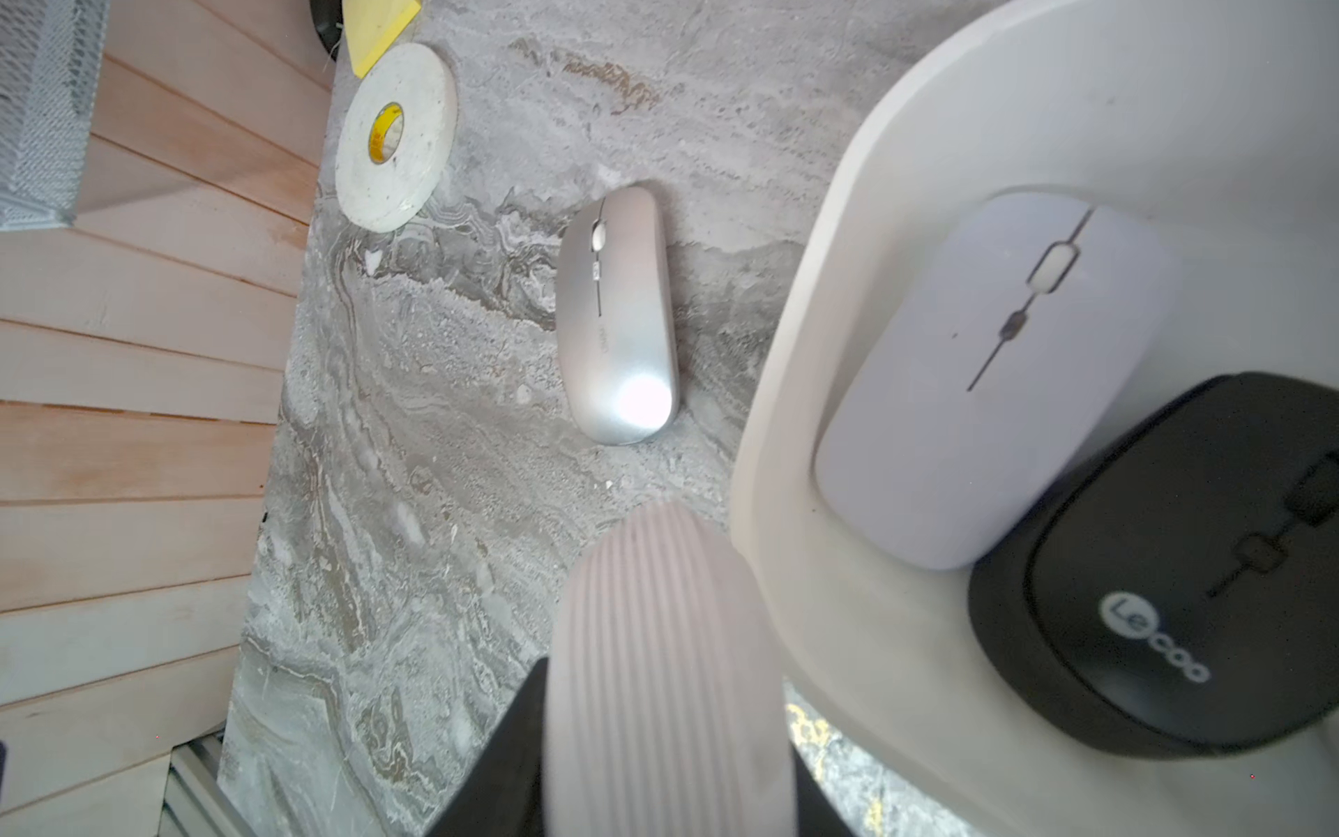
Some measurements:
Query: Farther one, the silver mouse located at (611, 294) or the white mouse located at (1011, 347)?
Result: silver mouse
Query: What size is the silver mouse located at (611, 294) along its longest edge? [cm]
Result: 10.8
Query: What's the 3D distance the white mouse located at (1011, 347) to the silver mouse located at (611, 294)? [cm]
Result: 14.2
